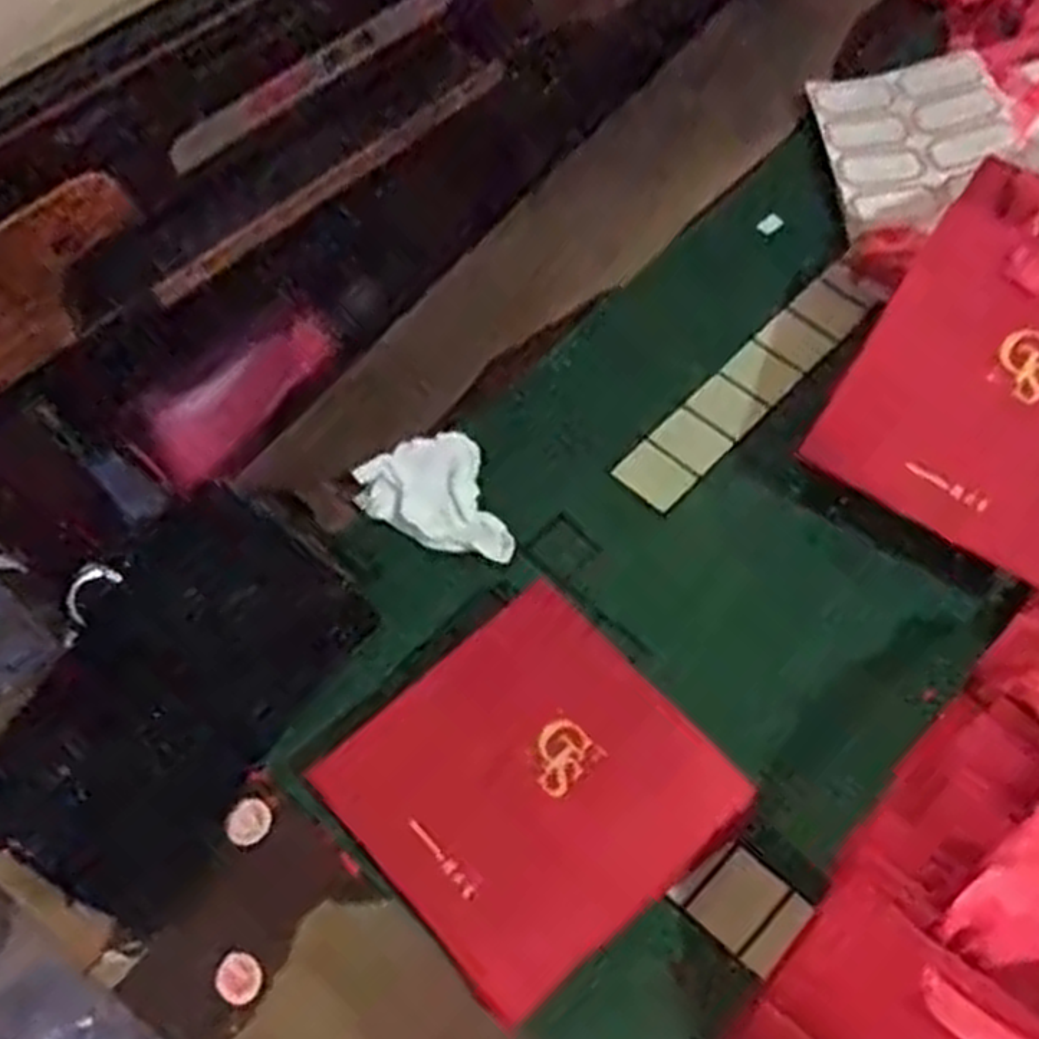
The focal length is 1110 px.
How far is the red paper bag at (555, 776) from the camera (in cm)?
49.2
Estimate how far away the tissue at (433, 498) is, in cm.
57.4
